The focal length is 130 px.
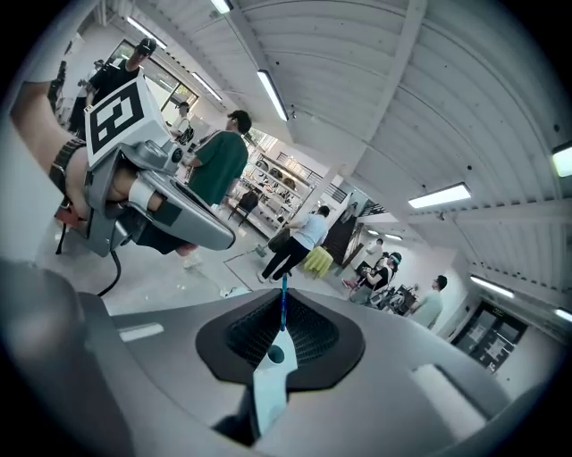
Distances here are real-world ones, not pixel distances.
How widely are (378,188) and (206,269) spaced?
402.1cm

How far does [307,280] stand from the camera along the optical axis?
294.1 cm

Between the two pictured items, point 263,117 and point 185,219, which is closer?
point 185,219

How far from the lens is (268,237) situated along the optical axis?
3669 mm

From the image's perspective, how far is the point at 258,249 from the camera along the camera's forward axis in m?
2.652

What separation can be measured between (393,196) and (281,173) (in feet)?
10.034

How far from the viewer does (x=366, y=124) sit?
1597 millimetres

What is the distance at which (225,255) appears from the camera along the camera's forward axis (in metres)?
1.961

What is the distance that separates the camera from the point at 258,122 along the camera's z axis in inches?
160.69

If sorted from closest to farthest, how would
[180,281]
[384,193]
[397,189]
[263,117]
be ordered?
[180,281]
[397,189]
[384,193]
[263,117]

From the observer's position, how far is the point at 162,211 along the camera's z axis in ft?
0.322

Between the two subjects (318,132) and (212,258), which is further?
(318,132)

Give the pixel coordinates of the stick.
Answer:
(282, 307)

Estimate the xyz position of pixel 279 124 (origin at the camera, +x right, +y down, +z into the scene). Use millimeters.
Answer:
(-196, -2957, 3460)

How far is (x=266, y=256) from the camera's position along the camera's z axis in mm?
2769

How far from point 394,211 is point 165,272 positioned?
4.591 meters

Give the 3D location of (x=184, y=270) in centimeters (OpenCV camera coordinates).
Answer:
(-112.9, 51.1, 125.7)

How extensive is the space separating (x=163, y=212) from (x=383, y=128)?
2.440 metres
